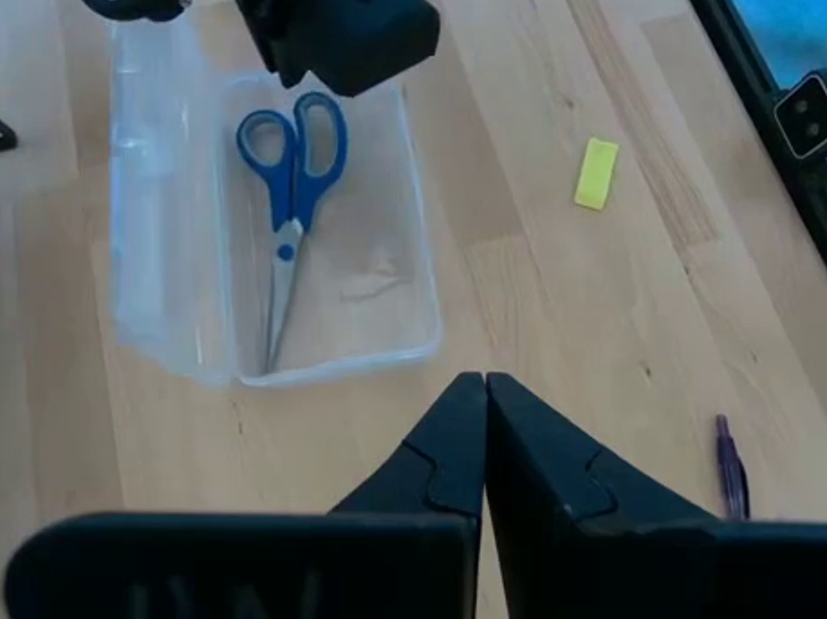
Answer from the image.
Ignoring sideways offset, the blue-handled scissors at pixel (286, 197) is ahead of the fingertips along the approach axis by 0.300 m.
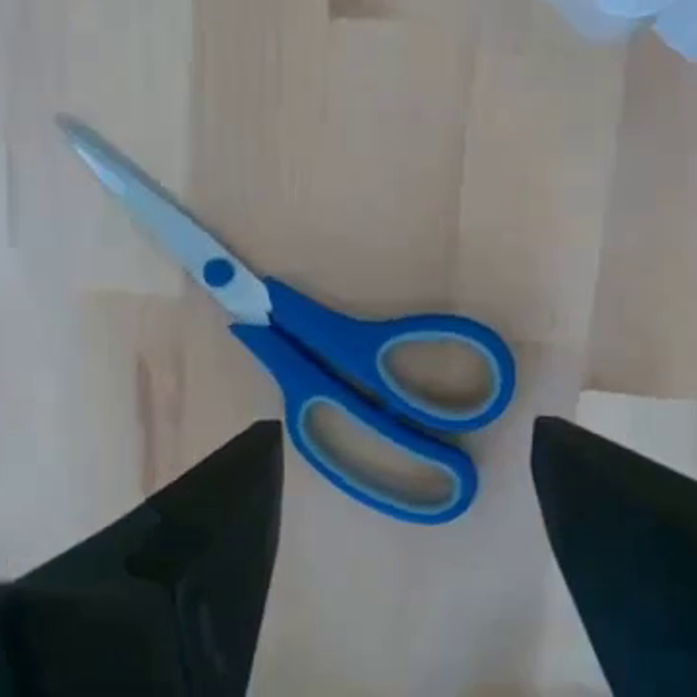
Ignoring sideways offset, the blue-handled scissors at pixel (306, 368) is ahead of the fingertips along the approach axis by 0.112 m.
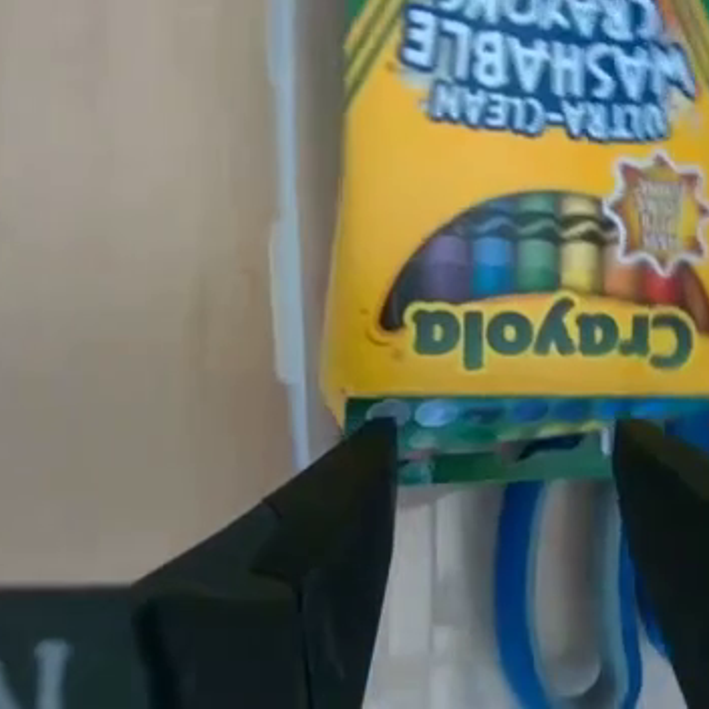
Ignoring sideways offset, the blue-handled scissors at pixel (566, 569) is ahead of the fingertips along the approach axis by 0.029 m.
